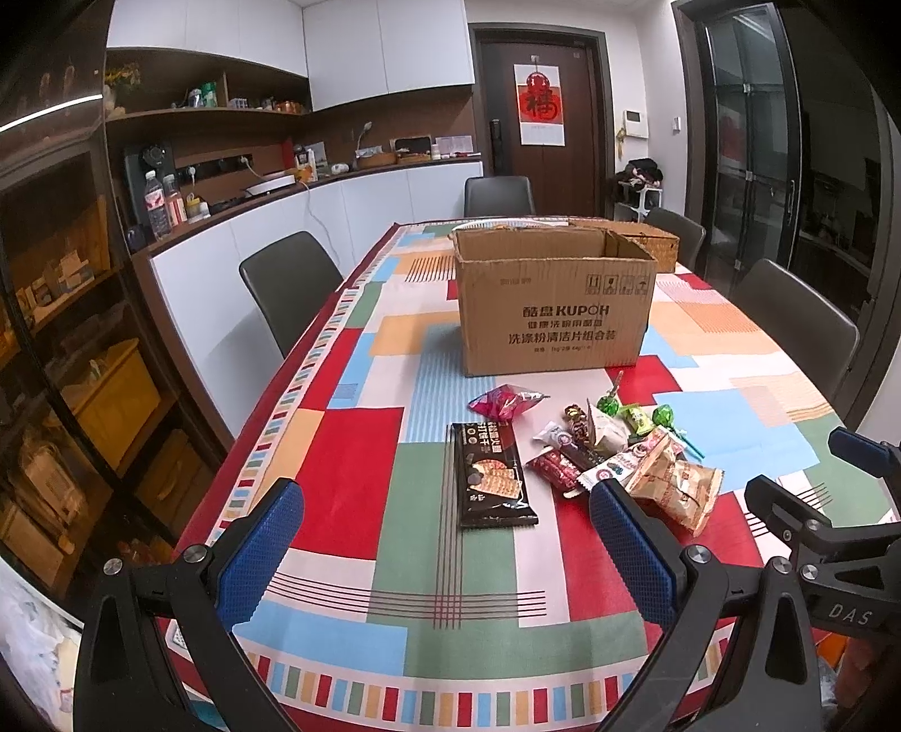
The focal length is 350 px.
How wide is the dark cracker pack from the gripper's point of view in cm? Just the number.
5.8
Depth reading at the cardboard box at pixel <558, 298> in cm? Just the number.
35.4
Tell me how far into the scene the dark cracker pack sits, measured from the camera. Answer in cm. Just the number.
29.7
